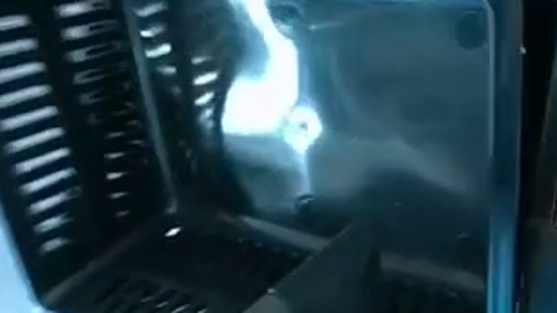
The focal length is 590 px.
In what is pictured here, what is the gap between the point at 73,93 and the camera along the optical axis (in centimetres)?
21.7

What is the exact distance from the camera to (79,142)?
0.728 feet

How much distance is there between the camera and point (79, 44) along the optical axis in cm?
21.4

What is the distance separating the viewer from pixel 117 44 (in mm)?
222

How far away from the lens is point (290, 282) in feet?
0.260

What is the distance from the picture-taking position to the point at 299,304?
0.072m

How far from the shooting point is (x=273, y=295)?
0.076m

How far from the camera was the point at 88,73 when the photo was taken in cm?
21.8
